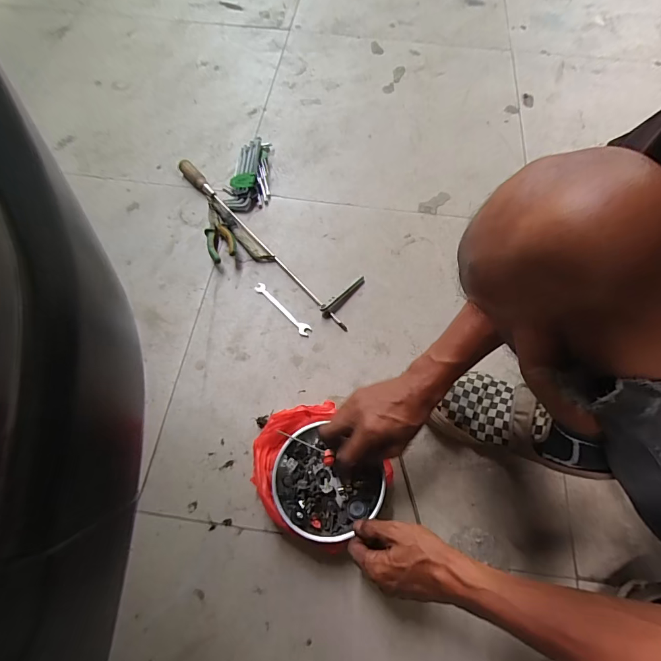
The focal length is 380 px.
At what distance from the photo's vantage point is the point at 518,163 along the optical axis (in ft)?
2.639

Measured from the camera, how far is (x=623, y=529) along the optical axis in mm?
520

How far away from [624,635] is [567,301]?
0.260 metres

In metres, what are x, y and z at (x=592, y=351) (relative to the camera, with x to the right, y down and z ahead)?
(0.164, 0.013, 0.238)

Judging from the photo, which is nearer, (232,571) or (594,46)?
(232,571)

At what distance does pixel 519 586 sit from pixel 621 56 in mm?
1265

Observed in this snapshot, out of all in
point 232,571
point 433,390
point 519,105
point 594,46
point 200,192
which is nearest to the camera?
point 433,390

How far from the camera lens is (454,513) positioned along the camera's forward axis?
20.89 inches

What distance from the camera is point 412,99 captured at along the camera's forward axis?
2.907 ft

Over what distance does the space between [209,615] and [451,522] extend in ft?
1.099

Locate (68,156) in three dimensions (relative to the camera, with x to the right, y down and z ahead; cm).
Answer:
(-55.1, -36.8, 80.1)

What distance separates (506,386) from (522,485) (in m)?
0.141

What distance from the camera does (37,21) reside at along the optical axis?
0.937 m

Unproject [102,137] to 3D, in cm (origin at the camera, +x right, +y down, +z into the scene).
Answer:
(-50.0, -42.3, 83.4)

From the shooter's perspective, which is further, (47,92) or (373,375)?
(47,92)

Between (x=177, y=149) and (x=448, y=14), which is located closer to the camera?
(x=177, y=149)

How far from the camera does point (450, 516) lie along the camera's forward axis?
1.738 ft

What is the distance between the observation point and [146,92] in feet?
2.908

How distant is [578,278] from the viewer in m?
0.202

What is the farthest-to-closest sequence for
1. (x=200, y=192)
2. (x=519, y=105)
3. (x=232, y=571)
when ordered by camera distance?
(x=519, y=105)
(x=200, y=192)
(x=232, y=571)

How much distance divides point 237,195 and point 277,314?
26.8cm

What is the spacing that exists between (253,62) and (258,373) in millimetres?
808

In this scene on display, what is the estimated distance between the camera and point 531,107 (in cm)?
88.2
